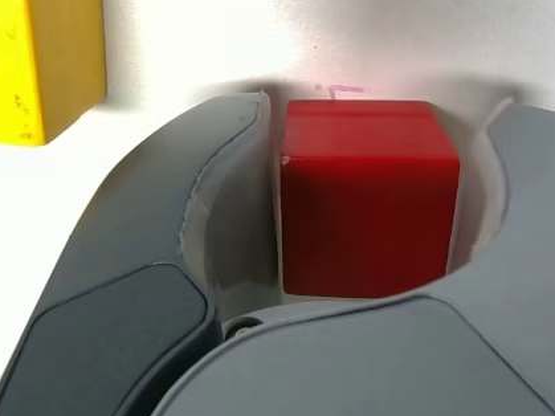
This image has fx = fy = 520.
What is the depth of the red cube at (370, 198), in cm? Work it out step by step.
True span ~ 3.9 cm
Edge pixels: (280, 198), (456, 198)
Span in pixels = 456 - 280 = 176 px
Distance from the camera = focal length * true span / span in pixels = 520 * 3.9 / 176 = 11.5 cm
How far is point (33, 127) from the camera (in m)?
0.120
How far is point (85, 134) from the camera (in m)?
0.164
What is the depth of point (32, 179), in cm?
17.2
